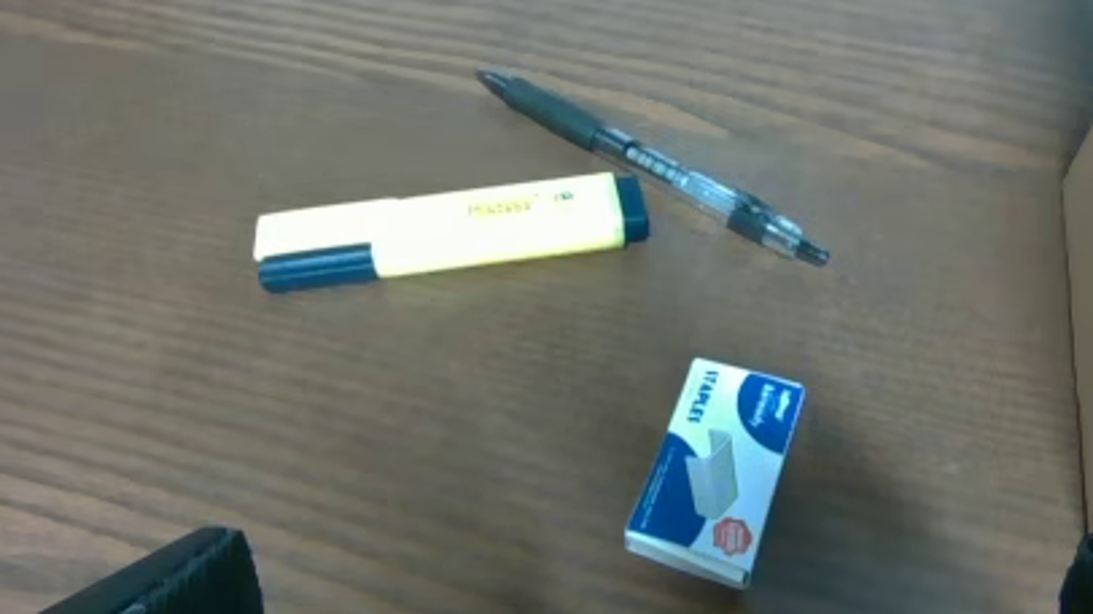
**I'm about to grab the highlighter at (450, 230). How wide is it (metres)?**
about 0.022 m

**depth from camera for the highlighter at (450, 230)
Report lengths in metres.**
about 0.262 m

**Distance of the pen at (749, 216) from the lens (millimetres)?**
about 279 mm

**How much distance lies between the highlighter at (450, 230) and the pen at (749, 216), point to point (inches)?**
about 3.7 in

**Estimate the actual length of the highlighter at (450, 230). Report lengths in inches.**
about 4.6 in

